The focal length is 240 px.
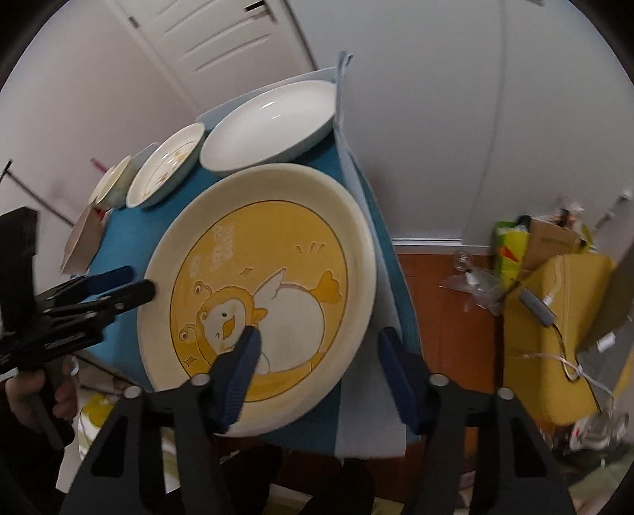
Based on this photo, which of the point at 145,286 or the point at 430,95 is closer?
the point at 145,286

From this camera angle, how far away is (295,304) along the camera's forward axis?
0.16 meters

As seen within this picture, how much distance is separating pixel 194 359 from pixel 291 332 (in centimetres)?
8.8

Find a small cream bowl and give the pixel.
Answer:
[111,186]

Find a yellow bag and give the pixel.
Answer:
(555, 317)

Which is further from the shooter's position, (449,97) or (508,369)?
(508,369)

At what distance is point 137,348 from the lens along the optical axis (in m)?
0.21

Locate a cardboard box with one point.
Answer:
(83, 238)

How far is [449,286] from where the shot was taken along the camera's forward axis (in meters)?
0.77

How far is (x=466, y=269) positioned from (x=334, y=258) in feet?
2.62

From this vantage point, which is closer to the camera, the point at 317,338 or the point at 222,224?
the point at 317,338

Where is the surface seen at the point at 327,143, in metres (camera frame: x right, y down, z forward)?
(0.011, -0.127, 0.222)

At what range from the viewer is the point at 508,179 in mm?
445

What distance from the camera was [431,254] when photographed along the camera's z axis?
0.84 m

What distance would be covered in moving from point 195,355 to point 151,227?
8.82 inches

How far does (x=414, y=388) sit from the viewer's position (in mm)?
72

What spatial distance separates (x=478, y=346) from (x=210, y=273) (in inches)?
32.86

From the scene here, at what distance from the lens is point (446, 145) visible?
17.44 inches

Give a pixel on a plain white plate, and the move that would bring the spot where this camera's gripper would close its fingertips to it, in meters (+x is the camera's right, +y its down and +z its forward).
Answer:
[270, 123], offset (-0.062, -0.228, 0.146)

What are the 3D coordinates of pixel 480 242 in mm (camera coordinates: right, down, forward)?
(579, -93, 714)

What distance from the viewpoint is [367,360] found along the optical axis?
0.14 m

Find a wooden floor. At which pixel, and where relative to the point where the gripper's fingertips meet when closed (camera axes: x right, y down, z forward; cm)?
(448, 317), offset (45.4, 13.0, 61.0)
